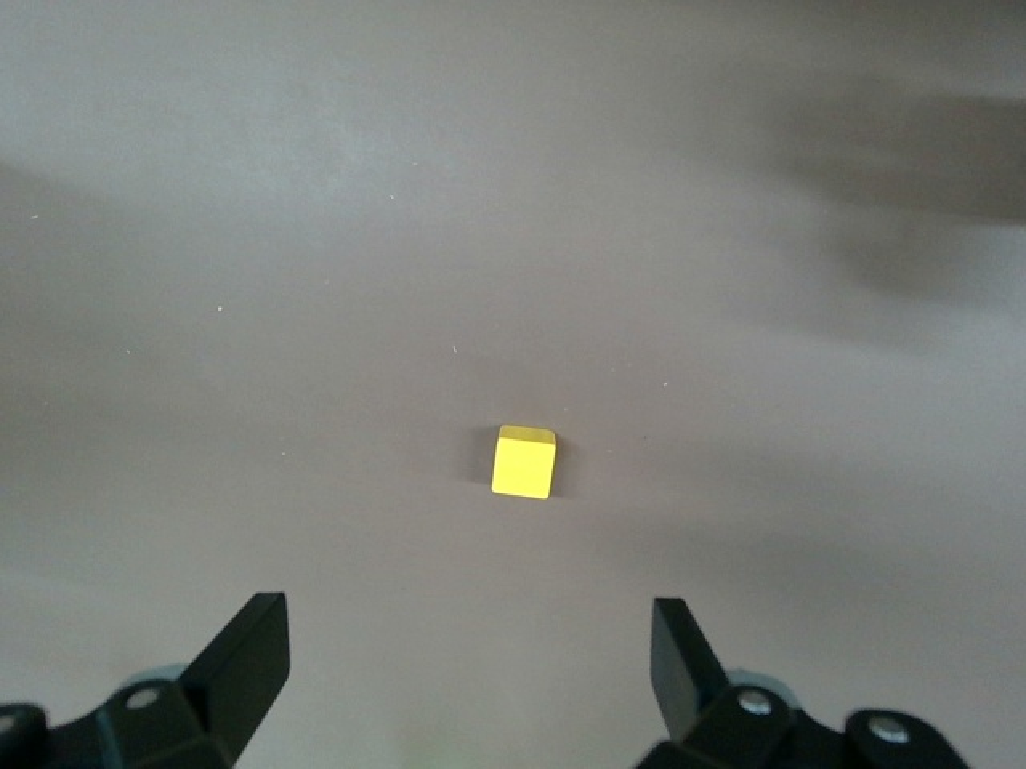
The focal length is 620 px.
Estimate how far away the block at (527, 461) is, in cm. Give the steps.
Physical span ≈ 4.9 cm
Edge pixels: (496, 458), (553, 465)
Span in pixels = √((553 − 496)² + (465 − 458)²) = 57 px
Distance = focal length × physical span ÷ span in pixels = 620 × 4.9 ÷ 57 = 53.3 cm
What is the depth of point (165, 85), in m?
0.527
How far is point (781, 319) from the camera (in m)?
0.532
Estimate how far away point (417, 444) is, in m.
0.577
